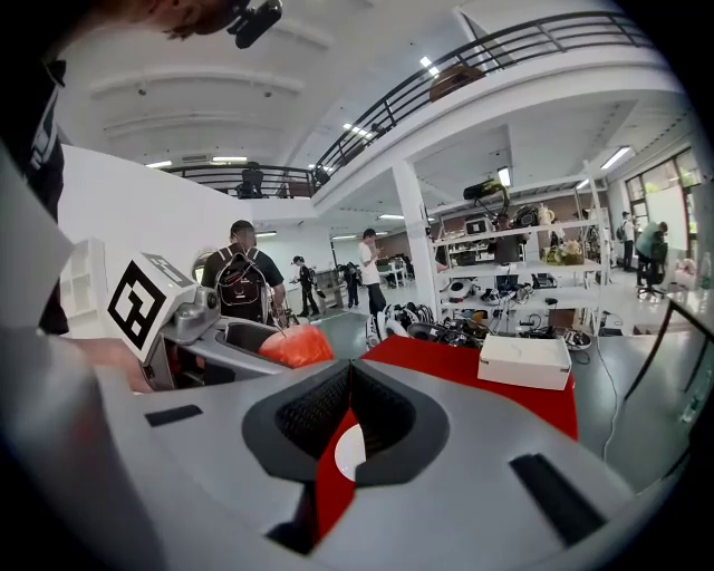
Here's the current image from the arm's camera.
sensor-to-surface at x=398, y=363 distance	0.56 m
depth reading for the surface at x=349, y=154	2.99 m
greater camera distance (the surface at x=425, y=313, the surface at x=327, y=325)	The surface at x=327, y=325
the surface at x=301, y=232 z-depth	4.83 m
